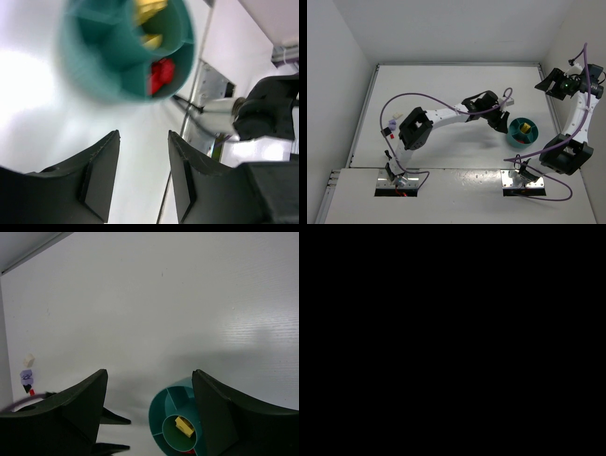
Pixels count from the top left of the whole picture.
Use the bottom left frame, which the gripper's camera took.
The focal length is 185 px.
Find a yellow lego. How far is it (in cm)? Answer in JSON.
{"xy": [184, 426], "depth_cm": 29.1}
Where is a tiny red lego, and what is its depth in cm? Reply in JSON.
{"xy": [31, 392], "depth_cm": 75.8}
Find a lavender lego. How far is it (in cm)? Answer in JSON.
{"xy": [26, 376], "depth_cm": 73.5}
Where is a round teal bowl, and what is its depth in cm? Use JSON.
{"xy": [159, 411], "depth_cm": 39.3}
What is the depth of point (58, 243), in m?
0.616
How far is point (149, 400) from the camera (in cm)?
46.6
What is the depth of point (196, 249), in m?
0.386
